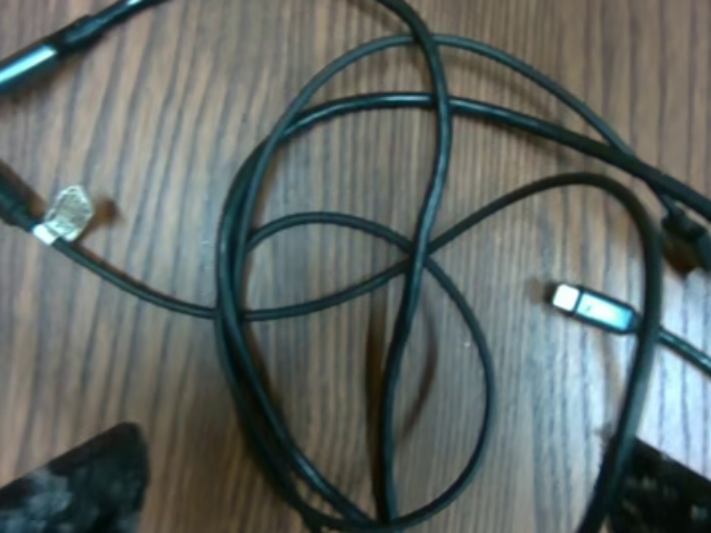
Looking at this photo, what's the depth of the surface at column 489, row 110? Tell me briefly.

0.168 meters.

Can you tell how far the surface at column 170, row 177 is from the camera? Tell me briefly.

Maybe 0.165 meters.

Find the depth of the surface at column 581, row 190. Tell me briefly.

Roughly 0.175 meters.

What is the depth value of the surface at column 536, row 521? Tell me briefly.

0.172 meters.

If you measured straight from the surface at column 581, row 190 to the surface at column 536, row 521 with a ruler, what would you get? Tell me briefly.

About 0.115 meters apart.

I want to know how far the surface at column 161, row 66 is from the camera. Answer in a sentence.

It's roughly 0.166 meters from the lens.

how far is the surface at column 161, row 66 from the surface at column 333, row 365 in real life
Tell me briefly.

Close to 0.109 meters.

